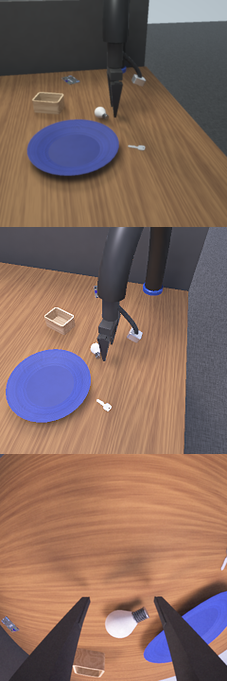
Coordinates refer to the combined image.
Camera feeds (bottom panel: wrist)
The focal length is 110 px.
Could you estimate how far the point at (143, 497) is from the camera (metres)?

0.095 metres

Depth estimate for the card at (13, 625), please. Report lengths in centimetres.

19.6 centimetres

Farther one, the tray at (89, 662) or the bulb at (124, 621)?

The tray

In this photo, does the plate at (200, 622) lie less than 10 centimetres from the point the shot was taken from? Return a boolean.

False

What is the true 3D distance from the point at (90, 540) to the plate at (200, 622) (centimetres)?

25.7 centimetres

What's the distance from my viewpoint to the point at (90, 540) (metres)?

0.114 metres

